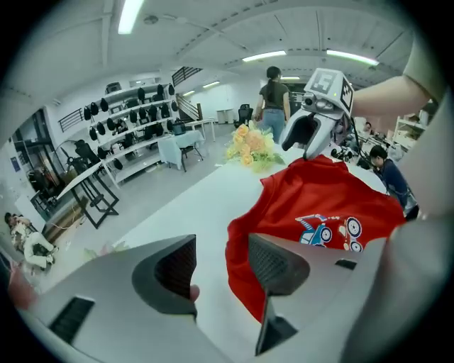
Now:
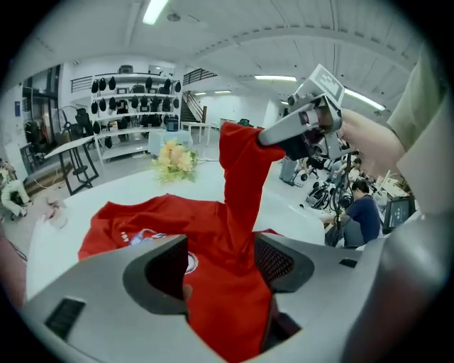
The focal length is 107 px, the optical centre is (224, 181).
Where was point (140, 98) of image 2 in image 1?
[137, 111]
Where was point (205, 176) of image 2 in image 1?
[283, 157]
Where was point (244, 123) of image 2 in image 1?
[245, 108]
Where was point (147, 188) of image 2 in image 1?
[250, 181]
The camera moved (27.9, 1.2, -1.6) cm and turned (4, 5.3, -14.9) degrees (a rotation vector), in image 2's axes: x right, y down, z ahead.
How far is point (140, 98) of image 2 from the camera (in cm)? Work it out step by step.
In image 1: (137, 111)
Lens distortion: too large to triangulate
Depth ≈ 158.4 cm
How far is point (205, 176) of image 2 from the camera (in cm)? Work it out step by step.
In image 1: (283, 157)
Lens distortion: too large to triangulate
Depth ≈ 41.1 cm
